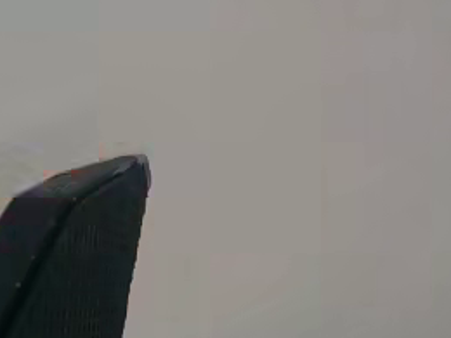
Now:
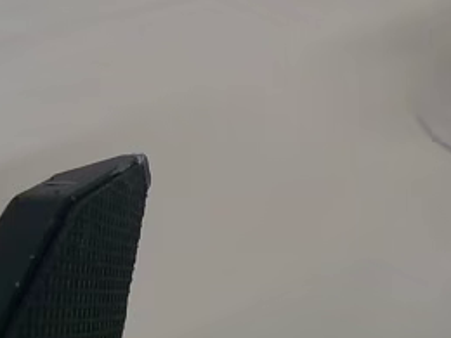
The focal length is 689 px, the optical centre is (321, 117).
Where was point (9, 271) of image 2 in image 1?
on the gripper
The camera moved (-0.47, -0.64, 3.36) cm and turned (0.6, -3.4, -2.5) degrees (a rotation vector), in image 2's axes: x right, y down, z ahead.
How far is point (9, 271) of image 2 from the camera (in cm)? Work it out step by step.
Match in image 1: it moves with the camera, so can't triangulate
Estimated depth: about 6.6 cm
